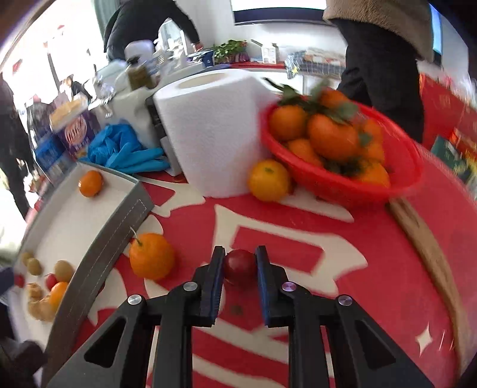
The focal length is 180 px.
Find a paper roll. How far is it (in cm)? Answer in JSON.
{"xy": [209, 112], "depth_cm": 11.0}
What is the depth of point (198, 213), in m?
0.162
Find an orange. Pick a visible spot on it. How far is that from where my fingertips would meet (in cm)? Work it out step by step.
Where the fingertips would meet: at (241, 255), depth ≈ 12.9 cm
Orange: at (269, 179), depth ≈ 13.9 cm
Forward = object depth - fingertip depth = 13.9 - 12.9 = 1.0 cm
Right of the fingertips ≈ 2.1 cm
Down from the fingertips ≈ -5.6 cm
Straight-line distance = √(forward² + right² + down²) = √(1.0² + 2.1² + (-5.6)²) = 6.1 cm
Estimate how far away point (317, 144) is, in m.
0.134
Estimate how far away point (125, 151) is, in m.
0.174
